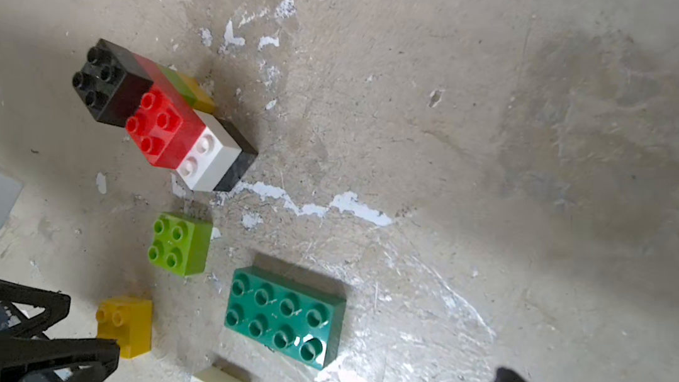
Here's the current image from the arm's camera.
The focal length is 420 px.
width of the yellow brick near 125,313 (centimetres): 3.6
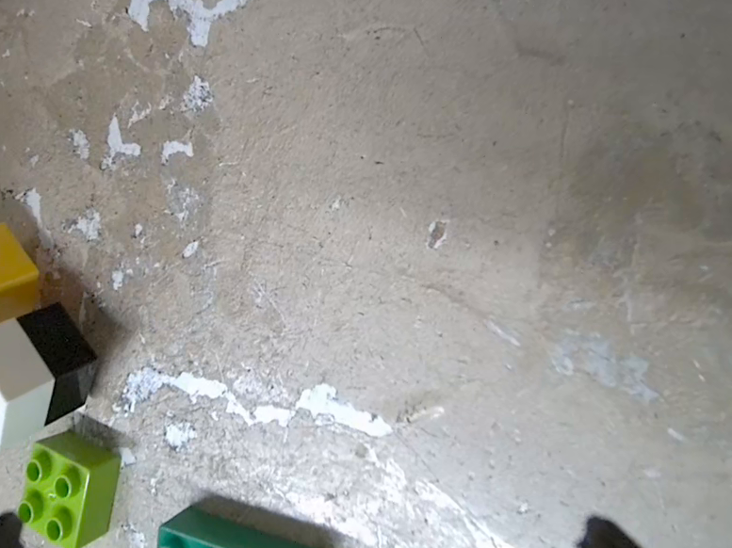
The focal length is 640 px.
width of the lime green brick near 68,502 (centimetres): 3.6
